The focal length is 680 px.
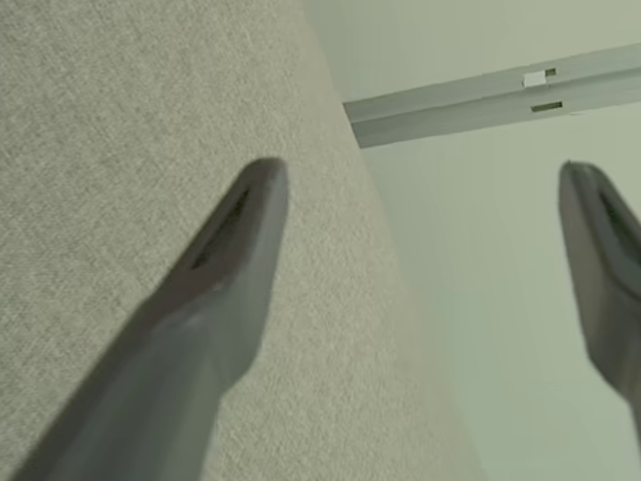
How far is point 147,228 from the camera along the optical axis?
0.776ft

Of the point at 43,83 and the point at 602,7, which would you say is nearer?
the point at 43,83

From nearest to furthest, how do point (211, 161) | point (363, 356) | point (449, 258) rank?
1. point (211, 161)
2. point (363, 356)
3. point (449, 258)

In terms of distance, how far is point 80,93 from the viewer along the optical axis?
0.214 meters

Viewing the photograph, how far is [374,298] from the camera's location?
0.447 meters

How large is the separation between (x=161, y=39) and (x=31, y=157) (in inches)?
3.22

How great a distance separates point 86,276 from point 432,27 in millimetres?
580

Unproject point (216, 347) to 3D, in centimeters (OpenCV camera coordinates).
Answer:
(-1.2, 1.2, 8.2)

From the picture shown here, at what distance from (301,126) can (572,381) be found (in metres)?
0.782

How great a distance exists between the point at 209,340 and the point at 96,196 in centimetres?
14.9

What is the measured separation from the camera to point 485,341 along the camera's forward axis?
38.90 inches

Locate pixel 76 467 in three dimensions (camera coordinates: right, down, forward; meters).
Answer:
(-0.021, 0.020, 0.064)

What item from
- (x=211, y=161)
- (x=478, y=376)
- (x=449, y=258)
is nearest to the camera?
(x=211, y=161)

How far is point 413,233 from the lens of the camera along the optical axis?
2.922 feet

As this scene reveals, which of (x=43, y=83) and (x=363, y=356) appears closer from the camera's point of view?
(x=43, y=83)

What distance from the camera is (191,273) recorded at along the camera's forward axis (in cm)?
8.7

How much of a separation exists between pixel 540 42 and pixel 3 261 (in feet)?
2.069

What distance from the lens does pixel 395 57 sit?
2.415 feet

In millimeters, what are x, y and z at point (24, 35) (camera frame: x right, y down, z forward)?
(-84, -59, 194)

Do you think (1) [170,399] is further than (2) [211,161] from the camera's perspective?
No

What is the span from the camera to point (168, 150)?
25.0cm

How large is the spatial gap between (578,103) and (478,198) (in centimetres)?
17.6

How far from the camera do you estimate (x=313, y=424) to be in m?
0.335
